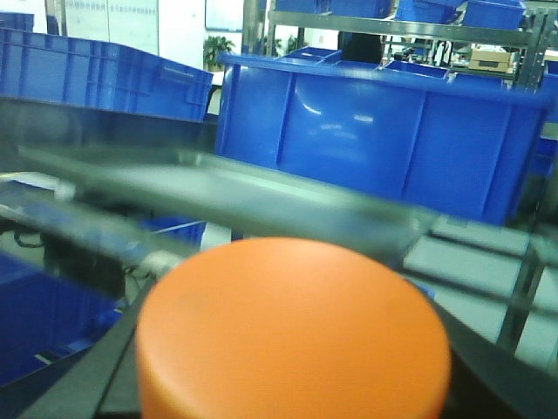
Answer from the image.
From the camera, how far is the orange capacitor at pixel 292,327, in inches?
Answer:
around 2.7 inches
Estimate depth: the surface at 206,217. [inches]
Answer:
around 12.6 inches
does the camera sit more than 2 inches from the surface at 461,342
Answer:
yes
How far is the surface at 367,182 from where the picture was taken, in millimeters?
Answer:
around 612 millimeters
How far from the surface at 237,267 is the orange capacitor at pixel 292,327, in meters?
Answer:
around 0.018 meters
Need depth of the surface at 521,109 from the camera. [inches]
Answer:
around 20.8 inches
